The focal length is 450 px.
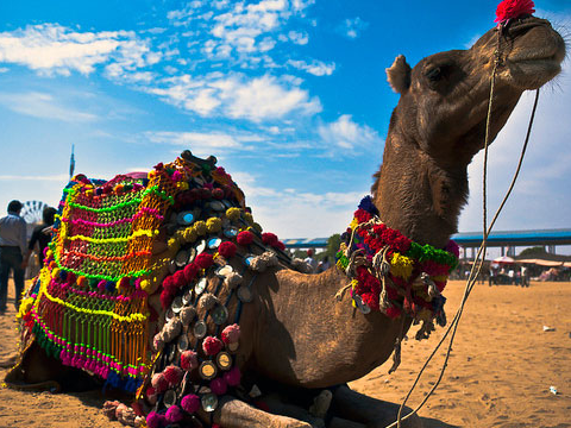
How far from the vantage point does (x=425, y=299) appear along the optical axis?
2.19 metres

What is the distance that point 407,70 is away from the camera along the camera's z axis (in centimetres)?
243

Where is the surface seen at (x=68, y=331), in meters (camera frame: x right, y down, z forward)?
(-1.81, 0.98, 3.74)

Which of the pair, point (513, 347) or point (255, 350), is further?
point (513, 347)

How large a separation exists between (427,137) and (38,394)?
3972mm

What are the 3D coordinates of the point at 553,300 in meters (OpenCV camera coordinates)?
(9.33, 3.00, 15.54)

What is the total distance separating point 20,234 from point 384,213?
7.97 metres

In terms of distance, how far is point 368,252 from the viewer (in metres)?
2.28

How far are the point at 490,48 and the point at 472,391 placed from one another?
3.89 metres

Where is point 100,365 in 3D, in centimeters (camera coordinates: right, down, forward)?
(-141, 116, 343)

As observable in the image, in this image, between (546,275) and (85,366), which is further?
(546,275)

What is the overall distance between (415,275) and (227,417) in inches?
51.6

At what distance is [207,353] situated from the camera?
264 cm

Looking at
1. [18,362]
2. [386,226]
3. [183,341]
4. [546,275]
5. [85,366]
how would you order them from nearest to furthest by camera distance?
[386,226] → [183,341] → [85,366] → [18,362] → [546,275]

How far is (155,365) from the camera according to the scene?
2.90 meters

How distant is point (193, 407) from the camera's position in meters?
2.58

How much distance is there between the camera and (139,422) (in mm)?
2892

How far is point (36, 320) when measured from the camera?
159 inches

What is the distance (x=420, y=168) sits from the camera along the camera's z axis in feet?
7.37

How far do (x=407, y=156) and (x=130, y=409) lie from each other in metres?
2.55

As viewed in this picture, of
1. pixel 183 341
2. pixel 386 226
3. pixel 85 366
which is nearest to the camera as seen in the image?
pixel 386 226

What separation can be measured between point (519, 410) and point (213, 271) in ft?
10.3

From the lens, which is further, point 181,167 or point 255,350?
point 181,167
